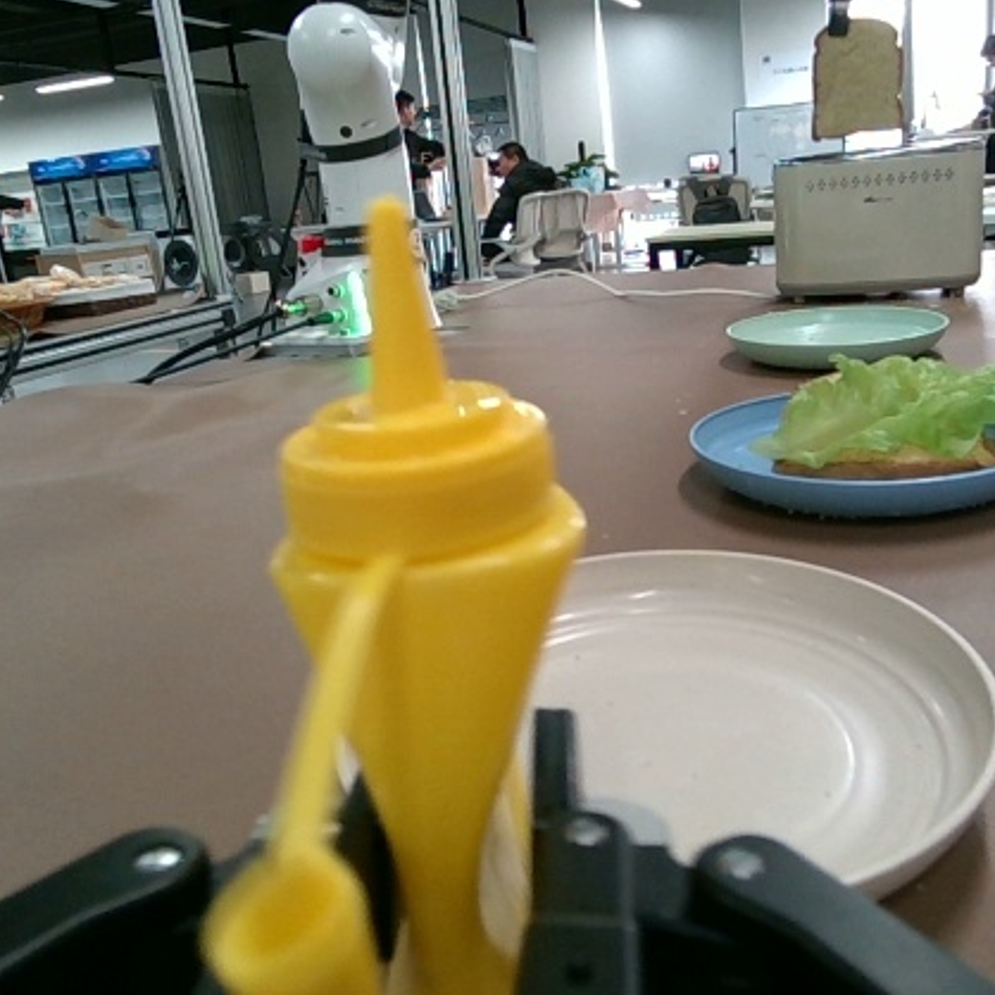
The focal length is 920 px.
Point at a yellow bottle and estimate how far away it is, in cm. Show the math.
Pixel: (424, 472)
Edges: (276, 584), (548, 614)
Apparent span = sqrt((548 - 276)^2 + (614 - 584)^2) = 274 px
Real span ≈ 3.4 cm
Depth = focal length * real span / apparent span = 920 * 3.4 / 274 = 11.4 cm
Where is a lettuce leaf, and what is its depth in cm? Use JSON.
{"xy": [900, 401], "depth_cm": 53.7}
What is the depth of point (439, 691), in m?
0.113
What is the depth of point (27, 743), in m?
0.328
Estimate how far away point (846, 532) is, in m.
0.456
